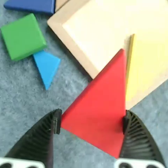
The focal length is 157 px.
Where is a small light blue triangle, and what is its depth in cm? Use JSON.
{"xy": [47, 66], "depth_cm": 15.6}
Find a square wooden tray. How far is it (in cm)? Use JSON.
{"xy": [73, 33], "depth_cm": 15.8}
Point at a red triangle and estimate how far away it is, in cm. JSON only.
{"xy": [103, 98], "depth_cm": 10.7}
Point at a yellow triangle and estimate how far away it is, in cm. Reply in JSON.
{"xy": [152, 64], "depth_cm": 15.9}
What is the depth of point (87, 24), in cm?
15.8
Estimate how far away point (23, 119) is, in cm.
17.1
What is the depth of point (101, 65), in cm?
16.5
